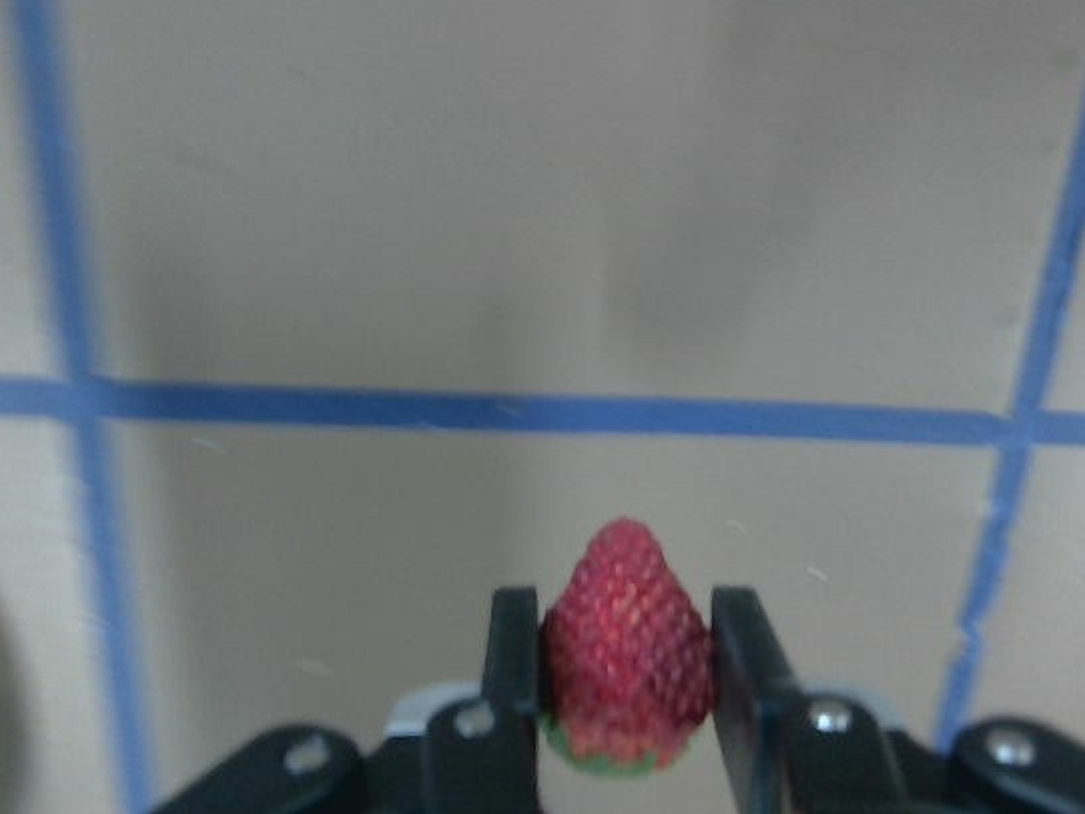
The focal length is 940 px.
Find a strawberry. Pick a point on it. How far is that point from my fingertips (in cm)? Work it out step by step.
Where the fingertips would meet: at (626, 647), depth ≈ 15.9 cm
Strawberry: at (626, 638), depth ≈ 14.2 cm
Forward = object depth - fingertip depth = 14.2 - 15.9 = -1.7 cm
Right of the fingertips ≈ -0.1 cm
Down from the fingertips ≈ -0.5 cm
Distance = sqrt(forward^2 + right^2 + down^2) = sqrt((-1.7)^2 + (-0.1)^2 + (-0.5)^2) = 1.8 cm
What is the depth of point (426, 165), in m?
0.208
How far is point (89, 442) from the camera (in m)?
0.222
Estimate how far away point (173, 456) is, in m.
0.225
